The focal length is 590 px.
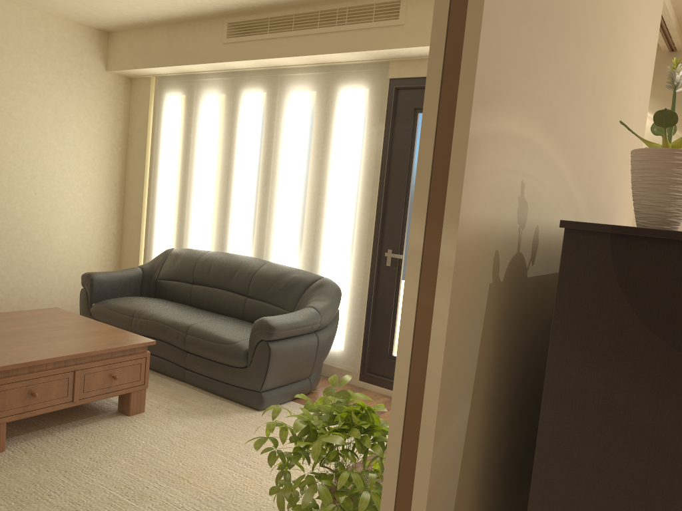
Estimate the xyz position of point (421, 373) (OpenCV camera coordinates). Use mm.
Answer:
(171, 252, 1257)

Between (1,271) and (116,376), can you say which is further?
(1,271)

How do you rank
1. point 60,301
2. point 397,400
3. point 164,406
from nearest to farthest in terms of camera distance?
1. point 397,400
2. point 164,406
3. point 60,301

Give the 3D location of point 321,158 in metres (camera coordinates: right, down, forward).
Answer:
(-0.17, -0.81, 4.96)

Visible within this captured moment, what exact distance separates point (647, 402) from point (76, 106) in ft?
20.0

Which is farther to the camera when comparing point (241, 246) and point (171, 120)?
point (171, 120)

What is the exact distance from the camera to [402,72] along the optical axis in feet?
14.8

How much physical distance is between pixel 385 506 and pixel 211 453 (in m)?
2.26

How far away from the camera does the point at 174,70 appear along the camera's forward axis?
578cm

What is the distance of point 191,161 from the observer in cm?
590

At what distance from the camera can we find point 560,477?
1.33 m

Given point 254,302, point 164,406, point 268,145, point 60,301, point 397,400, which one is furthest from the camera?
point 60,301

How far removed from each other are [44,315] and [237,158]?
2200 mm

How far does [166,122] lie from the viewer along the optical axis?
20.0ft

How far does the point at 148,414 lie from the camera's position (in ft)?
12.5

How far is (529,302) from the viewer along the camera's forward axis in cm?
166

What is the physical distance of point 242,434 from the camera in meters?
3.65

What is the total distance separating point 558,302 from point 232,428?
9.30ft

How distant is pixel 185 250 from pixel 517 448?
171 inches

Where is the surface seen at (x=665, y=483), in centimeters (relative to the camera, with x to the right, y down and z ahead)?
(67, 47, 121)

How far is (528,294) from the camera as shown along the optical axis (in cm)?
164

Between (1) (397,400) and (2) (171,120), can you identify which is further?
(2) (171,120)

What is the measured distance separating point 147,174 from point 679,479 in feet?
19.8
